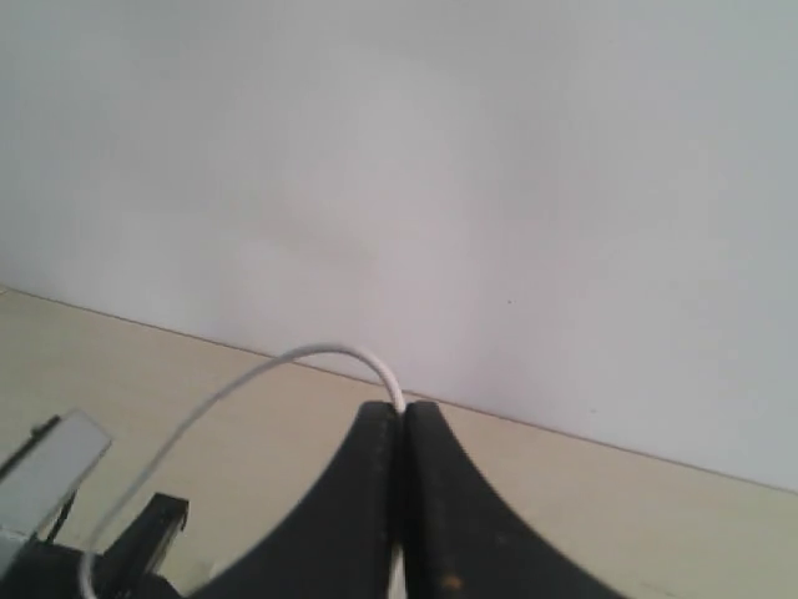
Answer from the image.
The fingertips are 44.9 centimetres off the tabletop.
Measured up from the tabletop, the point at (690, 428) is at 5.3 centimetres.
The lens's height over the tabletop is 54.6 centimetres.
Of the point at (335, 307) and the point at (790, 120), the point at (790, 120) is higher.
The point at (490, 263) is 20.9 centimetres above the tabletop.
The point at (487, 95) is 36.9 centimetres above the tabletop.
